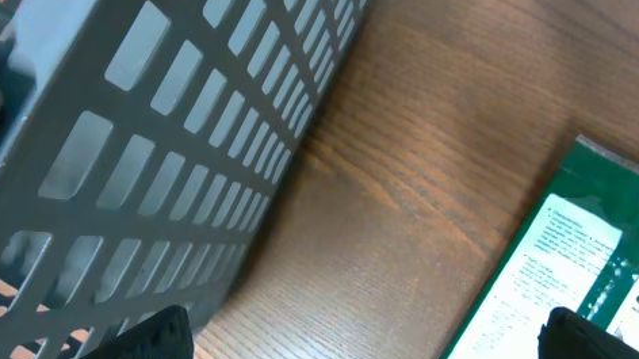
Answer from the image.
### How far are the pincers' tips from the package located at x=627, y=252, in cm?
~25.1 cm

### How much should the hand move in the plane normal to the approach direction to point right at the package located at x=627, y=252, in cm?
17.0 cm right; 9.4 cm down

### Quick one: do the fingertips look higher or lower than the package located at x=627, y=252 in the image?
lower

